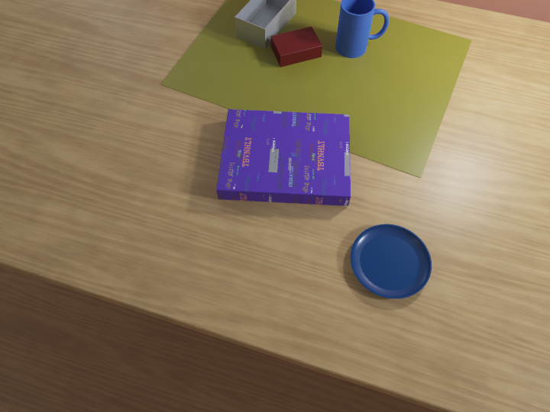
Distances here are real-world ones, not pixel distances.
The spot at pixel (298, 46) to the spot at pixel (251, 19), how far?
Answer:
15.6 cm.
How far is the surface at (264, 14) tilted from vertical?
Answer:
89 degrees.
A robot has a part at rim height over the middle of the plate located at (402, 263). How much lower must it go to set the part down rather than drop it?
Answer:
1.0 cm.
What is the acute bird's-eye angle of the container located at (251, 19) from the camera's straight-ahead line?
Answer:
31 degrees.
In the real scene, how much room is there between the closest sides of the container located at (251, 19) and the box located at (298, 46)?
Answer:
0.8 cm.
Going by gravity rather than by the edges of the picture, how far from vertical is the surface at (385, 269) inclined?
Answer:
90 degrees.
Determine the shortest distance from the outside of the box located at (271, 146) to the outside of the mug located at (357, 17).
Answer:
18.3 cm.
